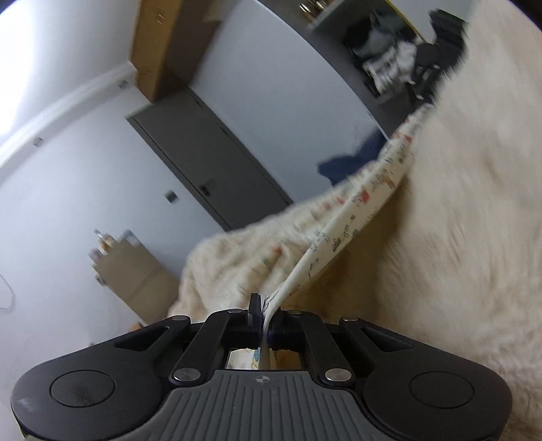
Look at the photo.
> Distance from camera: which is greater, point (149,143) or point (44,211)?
point (149,143)
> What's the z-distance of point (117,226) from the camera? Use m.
~1.95m
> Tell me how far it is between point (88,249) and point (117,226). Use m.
~0.34m
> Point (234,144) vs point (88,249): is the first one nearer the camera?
no
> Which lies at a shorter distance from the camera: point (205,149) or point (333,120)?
point (333,120)
